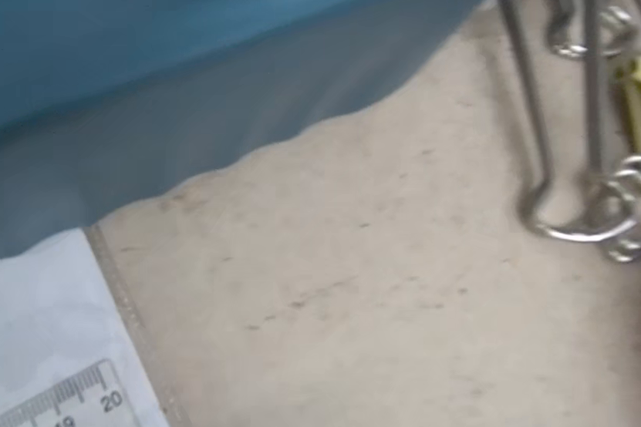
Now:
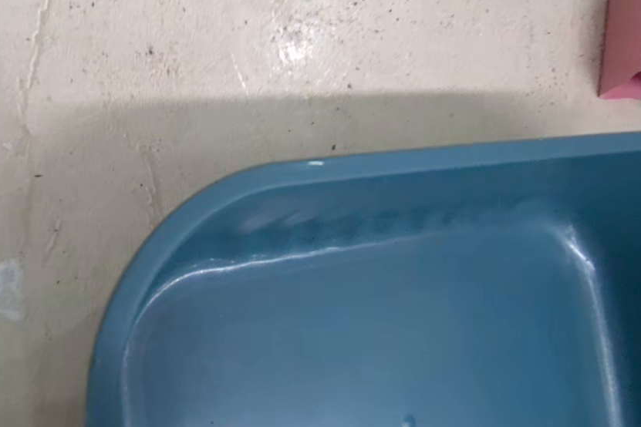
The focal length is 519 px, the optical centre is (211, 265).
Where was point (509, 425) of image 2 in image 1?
out of view
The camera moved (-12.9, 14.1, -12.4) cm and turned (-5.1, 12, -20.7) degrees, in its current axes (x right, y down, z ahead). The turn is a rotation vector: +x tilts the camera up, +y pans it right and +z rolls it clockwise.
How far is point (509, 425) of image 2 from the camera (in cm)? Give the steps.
Match in image 1: out of view, so can't triangulate
Estimated depth ~ 20.6 cm
